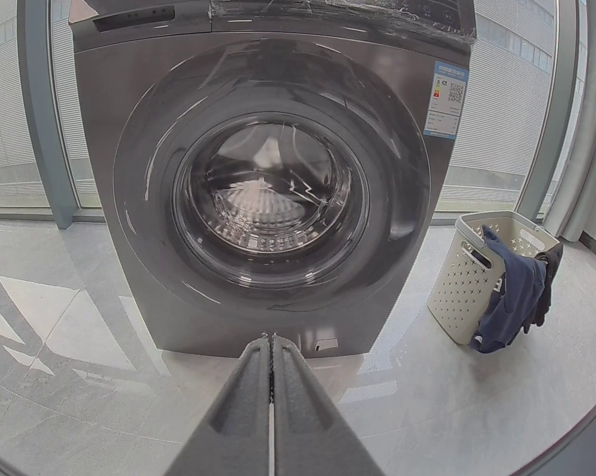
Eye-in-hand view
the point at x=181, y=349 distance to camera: 588 mm.
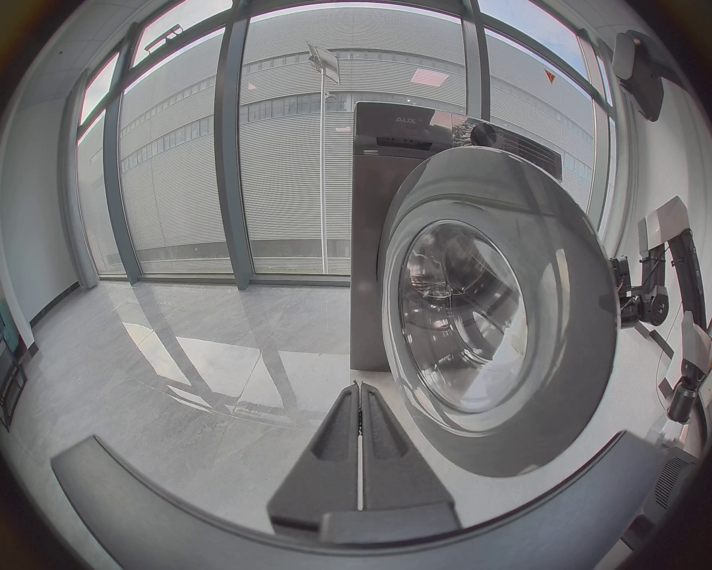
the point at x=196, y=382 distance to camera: 587 mm.
